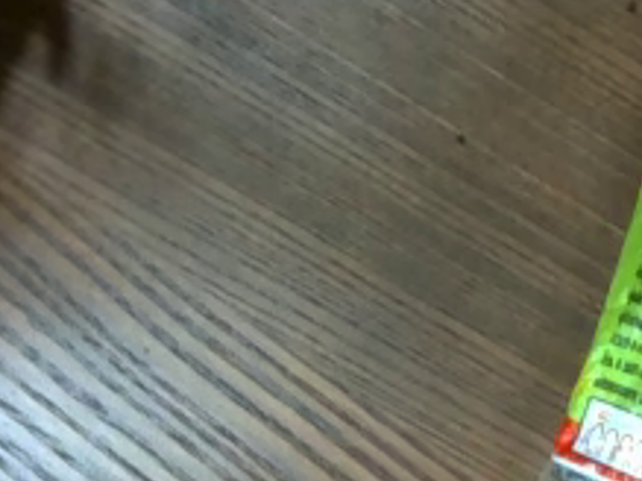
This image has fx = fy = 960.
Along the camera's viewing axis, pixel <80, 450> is 9.4 inches out.
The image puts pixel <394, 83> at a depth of 8.4 inches.
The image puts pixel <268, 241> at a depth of 8.8 inches.
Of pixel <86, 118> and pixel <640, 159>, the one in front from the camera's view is pixel <640, 159>.
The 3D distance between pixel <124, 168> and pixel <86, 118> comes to 0.5 inches.
